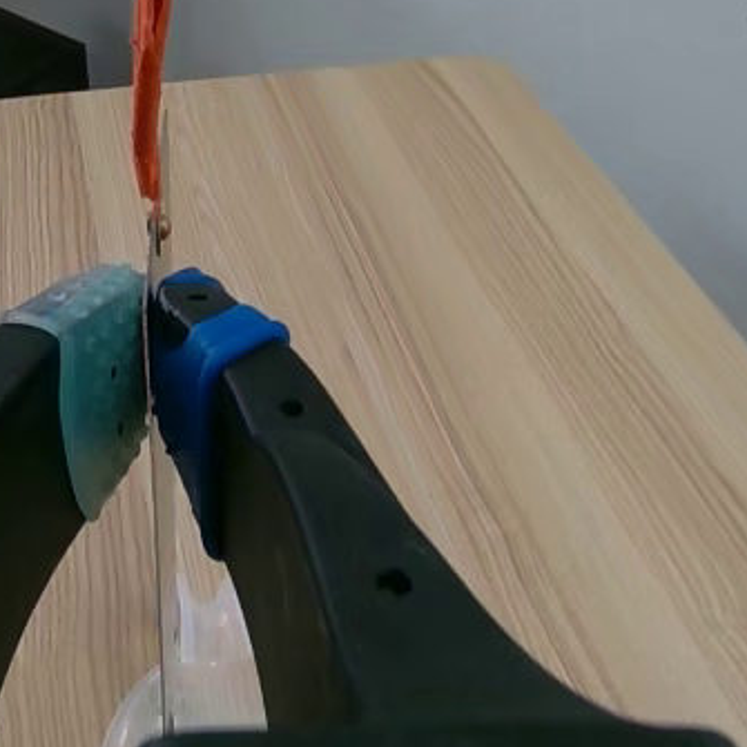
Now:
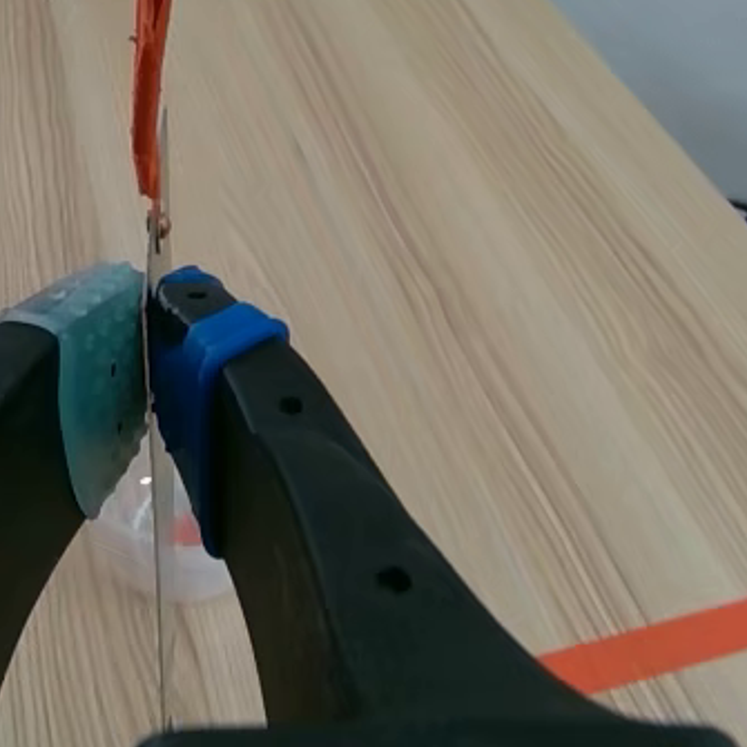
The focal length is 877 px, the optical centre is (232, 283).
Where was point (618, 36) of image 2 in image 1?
[661, 186]
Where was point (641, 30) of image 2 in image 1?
[685, 181]
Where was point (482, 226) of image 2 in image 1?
[549, 450]
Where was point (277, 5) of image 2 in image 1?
[321, 179]
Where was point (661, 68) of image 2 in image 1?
[706, 220]
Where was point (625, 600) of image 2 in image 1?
out of view
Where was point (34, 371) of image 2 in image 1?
on the gripper
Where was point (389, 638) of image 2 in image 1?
on the gripper
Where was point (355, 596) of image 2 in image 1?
on the gripper
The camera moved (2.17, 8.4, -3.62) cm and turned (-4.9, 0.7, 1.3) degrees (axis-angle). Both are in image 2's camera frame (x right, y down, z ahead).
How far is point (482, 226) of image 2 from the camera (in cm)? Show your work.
Same point in image 1: (549, 450)
Lens distortion: small
With the camera's turn undone = (549, 450) rotated by (4.9, -0.7, -1.3) degrees = (536, 366)
Parallax in y = 366 − 226 = 140 px
Pixels from centre = 366 − 283 = 83 px
Depth = (focal length × move down − pixels from centre × move ahead) / parallax = (877 × 8.4 − 83 × (-3.62)) / 140 = (7366.8 − (-300.46)) / 140 = 7667.26 / 140 = 54.8 cm
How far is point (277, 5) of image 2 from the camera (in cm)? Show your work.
Same point in image 1: (321, 179)
Lens distortion: small
With the camera's turn undone = (321, 179) rotated by (4.9, -0.7, -1.3) degrees = (308, 100)
Parallax in y = 100 − 5 = 95 px
Pixels from centre = 100 − 283 = -183 px
Depth = (focal length × move down − pixels from centre × move ahead) / parallax = (877 × 8.4 − (-183) × (-3.62)) / 95 = (7366.8 − 662.46) / 95 = 6704.34 / 95 = 70.6 cm
